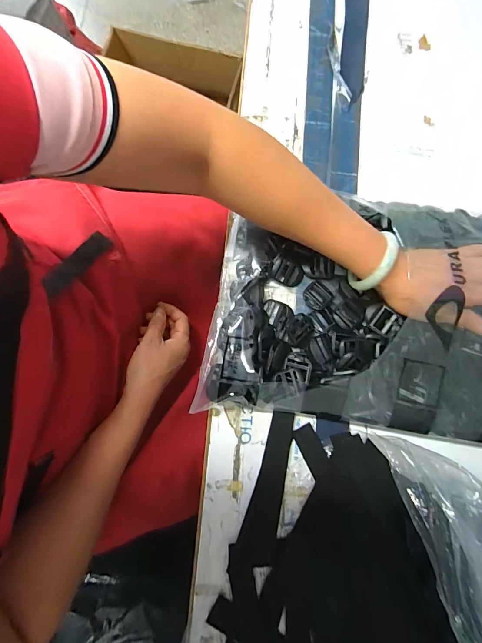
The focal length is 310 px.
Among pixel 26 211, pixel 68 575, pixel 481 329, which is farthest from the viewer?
pixel 26 211

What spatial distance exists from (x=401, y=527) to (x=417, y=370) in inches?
5.68

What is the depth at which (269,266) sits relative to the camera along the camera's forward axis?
370 millimetres

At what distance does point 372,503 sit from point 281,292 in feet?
0.77

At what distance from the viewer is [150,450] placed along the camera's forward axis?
0.43 meters

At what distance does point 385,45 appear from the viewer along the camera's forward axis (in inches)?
15.20

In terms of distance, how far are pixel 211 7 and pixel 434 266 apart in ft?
5.31

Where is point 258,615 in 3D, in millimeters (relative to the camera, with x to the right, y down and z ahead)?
(22, 286, 358)

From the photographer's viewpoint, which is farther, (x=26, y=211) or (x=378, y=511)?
(x=26, y=211)

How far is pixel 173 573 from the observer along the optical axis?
0.69 meters

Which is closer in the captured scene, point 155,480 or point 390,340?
point 390,340

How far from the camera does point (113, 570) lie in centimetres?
70.5

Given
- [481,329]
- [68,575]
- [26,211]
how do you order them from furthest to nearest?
[26,211] > [68,575] > [481,329]

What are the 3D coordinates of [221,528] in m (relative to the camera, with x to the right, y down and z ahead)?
(-0.017, 0.209, 0.366)

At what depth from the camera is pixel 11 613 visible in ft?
1.11

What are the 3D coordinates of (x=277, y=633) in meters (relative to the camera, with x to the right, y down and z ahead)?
(0.040, 0.299, 0.354)

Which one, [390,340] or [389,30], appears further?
[389,30]

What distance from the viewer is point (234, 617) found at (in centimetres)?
35.6

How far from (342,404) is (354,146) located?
0.33 meters

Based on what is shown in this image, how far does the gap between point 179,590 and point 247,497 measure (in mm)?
440

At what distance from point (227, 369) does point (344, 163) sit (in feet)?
1.00

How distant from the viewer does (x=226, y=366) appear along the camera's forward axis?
13.08 inches

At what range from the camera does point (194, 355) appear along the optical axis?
488 millimetres
